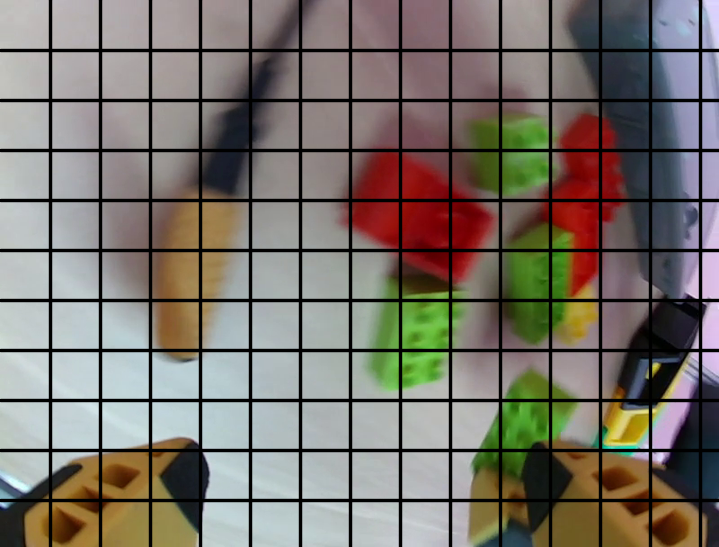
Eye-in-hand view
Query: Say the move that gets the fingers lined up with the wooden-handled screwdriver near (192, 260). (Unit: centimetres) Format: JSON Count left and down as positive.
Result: {"left_cm": 5, "down_cm": -4}
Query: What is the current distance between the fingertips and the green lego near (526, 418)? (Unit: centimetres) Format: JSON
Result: {"value_cm": 9}
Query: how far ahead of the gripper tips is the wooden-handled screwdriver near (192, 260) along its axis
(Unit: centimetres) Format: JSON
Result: {"value_cm": 3}
